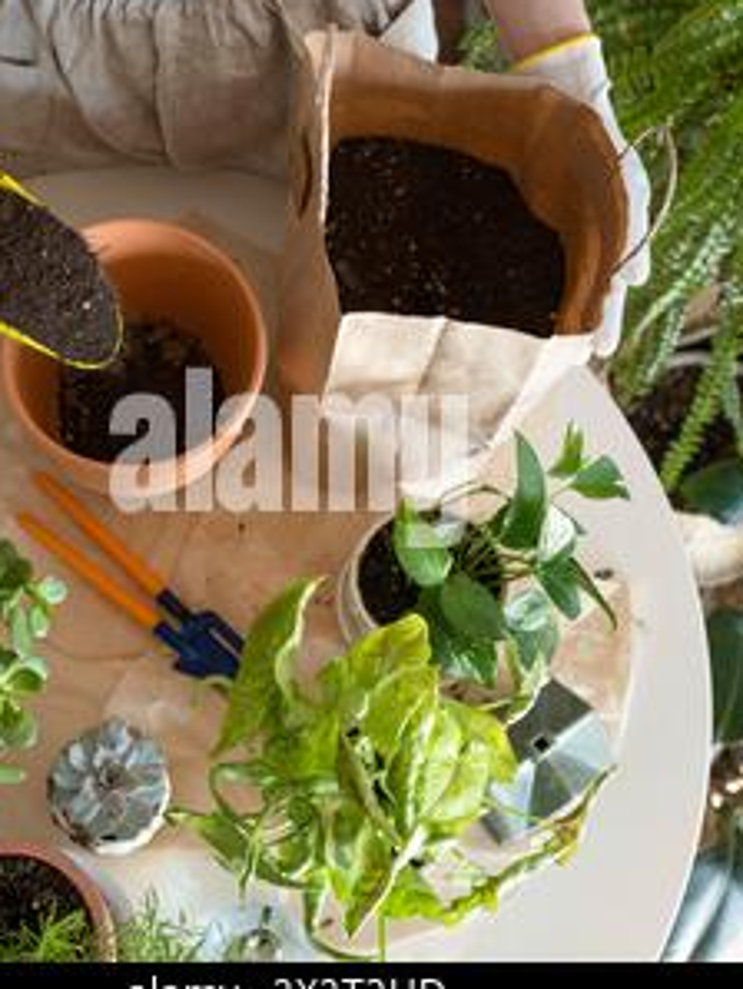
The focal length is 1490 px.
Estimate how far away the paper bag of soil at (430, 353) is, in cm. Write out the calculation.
Opposite edges: (421, 61), (421, 499)
Actual size ≈ 28.9 cm
Size in the image = 499 − 61 = 438 px
Distance from the camera = focal length × actual size ÷ size in the image = 1490 × 28.9 ÷ 438 = 98.3 cm
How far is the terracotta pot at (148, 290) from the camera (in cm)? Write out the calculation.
Opposite edges: (109, 220), (109, 497)
Actual size ≈ 19.1 cm
Size in the image = 497 − 220 = 277 px
Distance from the camera = focal length × actual size ÷ size in the image = 1490 × 19.1 ÷ 277 = 102.7 cm
